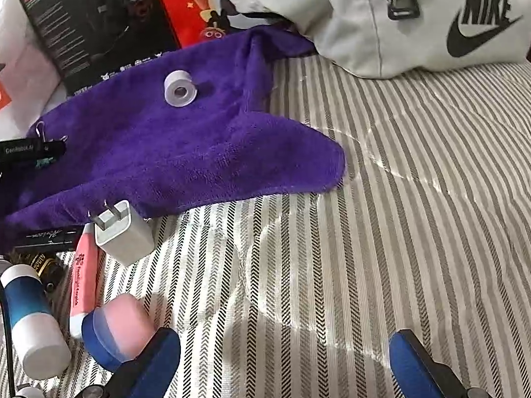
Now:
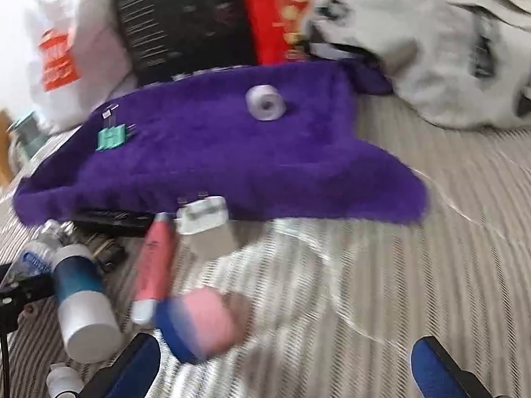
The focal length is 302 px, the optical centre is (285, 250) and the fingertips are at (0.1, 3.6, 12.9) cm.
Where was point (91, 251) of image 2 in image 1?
[36, 270]
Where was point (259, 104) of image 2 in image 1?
[173, 91]
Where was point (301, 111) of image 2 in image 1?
[216, 91]
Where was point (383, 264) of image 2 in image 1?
[297, 241]
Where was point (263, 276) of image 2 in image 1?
[178, 272]
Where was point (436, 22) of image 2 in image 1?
out of view
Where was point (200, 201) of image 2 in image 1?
[109, 209]
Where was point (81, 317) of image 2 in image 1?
[32, 339]
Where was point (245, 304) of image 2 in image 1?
[163, 304]
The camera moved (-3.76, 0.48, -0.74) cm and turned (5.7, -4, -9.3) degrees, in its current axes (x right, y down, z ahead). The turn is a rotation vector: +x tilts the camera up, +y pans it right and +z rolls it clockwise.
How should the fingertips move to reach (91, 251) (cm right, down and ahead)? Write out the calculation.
In image 1: (36, 270)
Lens distortion: too large to triangulate
Depth by eye ≈ 19.0 cm
Right of the camera ≈ -14.3 cm
Down from the camera ≈ 0.0 cm
Offset = (right, down, depth) - fingertips = (-14.3, 0.0, 19.0) - (0.1, 3.6, 12.9) = (-14.4, -3.6, 6.1) cm
Between the fingers? no
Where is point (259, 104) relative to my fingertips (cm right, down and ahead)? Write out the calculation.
In image 1: (173, 91)
Lens distortion: too large to triangulate
Depth by eye ≈ 25.7 cm
Right of the camera ≈ -2.4 cm
Down from the camera ≈ -13.7 cm
Offset = (right, down, depth) - fingertips = (-2.4, -13.7, 25.7) - (0.1, 3.6, 12.9) = (-2.5, -17.3, 12.8) cm
Between the fingers? no
